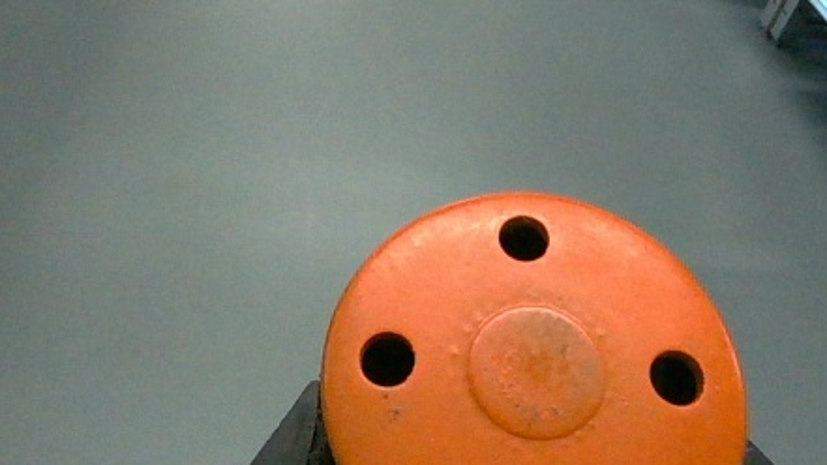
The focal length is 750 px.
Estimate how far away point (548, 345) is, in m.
0.073
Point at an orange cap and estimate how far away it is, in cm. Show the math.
Pixel: (537, 411)
Opposite edges: (323, 402), (743, 402)
Size in pixels = 743 − 323 = 420 px
Real size ≈ 4.1 cm
Distance from the camera = focal length × real size / size in pixels = 750 × 4.1 / 420 = 7.3 cm
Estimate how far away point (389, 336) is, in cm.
7.6
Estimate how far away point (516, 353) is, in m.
0.073
